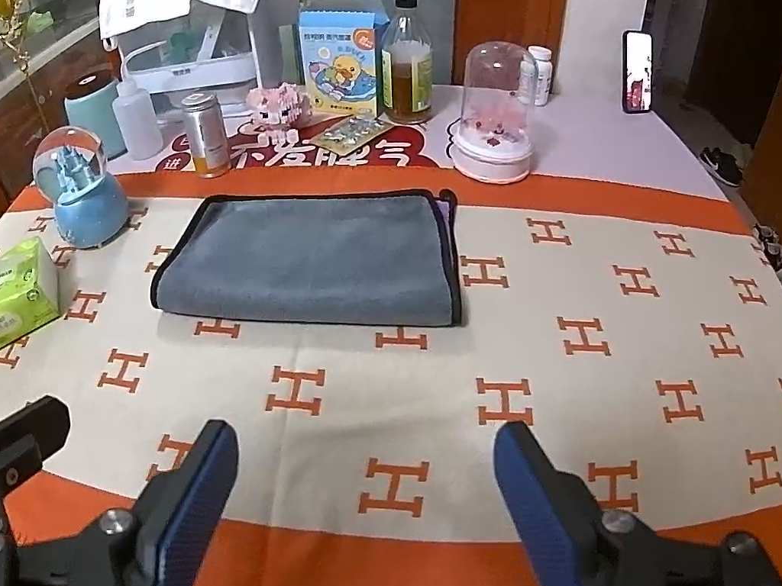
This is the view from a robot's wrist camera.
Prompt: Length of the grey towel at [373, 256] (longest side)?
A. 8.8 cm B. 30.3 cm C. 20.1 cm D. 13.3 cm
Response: B.

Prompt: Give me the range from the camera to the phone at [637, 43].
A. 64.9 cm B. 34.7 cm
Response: A.

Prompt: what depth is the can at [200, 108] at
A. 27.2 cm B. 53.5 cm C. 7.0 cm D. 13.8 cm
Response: B.

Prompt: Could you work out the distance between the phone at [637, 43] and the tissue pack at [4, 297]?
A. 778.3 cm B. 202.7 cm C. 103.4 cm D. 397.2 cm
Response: C.

